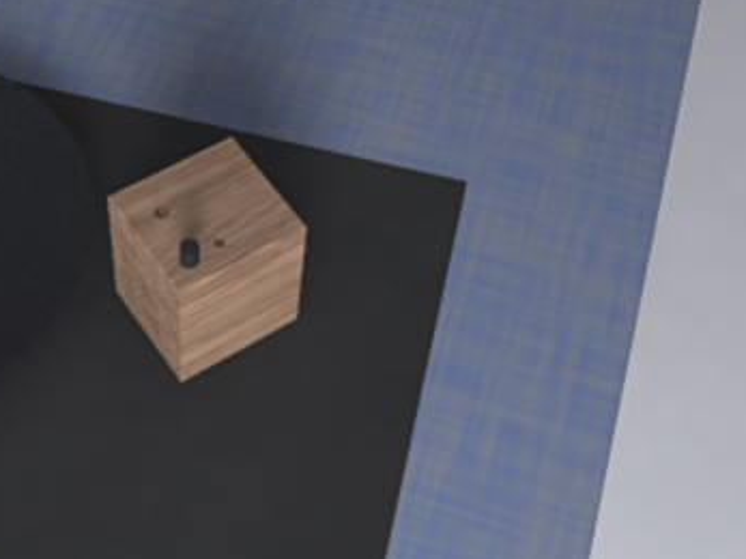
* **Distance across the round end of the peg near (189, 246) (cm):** 0.8
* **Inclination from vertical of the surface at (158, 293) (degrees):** 0
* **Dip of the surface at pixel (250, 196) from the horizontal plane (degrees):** 0
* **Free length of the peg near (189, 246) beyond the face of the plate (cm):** 1.0
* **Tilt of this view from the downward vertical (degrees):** 34
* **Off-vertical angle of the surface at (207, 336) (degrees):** 0
